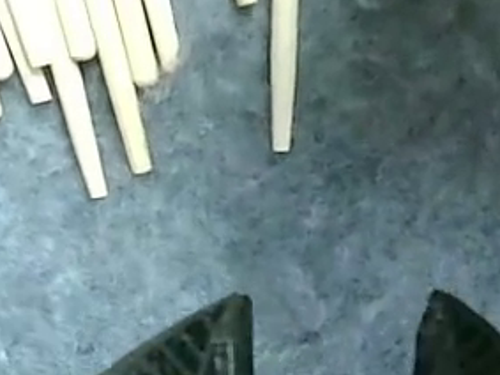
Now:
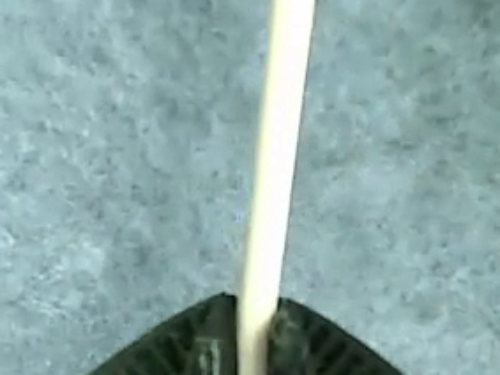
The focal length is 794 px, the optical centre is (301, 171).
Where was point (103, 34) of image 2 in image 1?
out of view
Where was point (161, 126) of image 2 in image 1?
out of view
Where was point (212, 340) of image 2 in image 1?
on the gripper
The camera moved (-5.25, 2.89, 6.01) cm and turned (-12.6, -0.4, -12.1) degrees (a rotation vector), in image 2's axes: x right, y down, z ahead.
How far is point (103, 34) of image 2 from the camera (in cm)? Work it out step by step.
In image 1: out of view, so can't triangulate
Estimated depth ≈ 13.3 cm
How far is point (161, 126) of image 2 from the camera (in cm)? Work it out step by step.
In image 1: out of view, so can't triangulate
Estimated depth ≈ 14.0 cm
